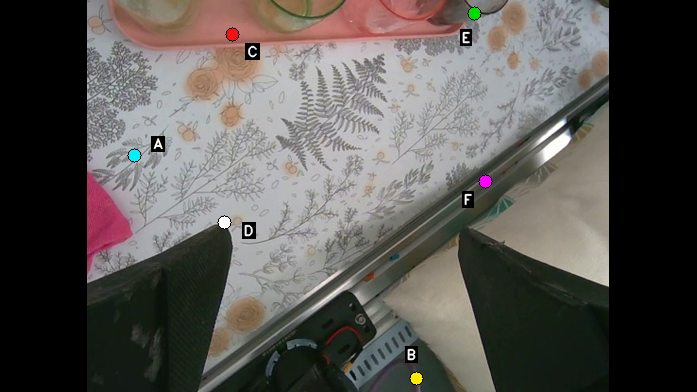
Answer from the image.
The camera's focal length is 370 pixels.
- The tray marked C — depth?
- approximately 353 mm
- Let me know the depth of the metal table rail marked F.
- approximately 499 mm
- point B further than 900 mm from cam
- no
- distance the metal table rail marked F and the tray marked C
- approximately 360 mm
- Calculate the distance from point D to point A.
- approximately 105 mm
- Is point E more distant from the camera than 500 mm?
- no
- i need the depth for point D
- approximately 377 mm
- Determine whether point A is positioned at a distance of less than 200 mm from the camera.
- no
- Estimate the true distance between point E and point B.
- approximately 441 mm
